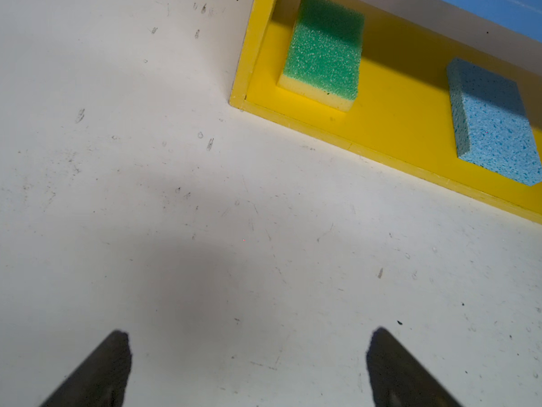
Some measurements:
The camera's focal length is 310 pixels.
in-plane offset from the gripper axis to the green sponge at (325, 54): right: 7.0 centimeters; up: 5.0 centimeters
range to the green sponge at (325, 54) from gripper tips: 24.1 centimeters
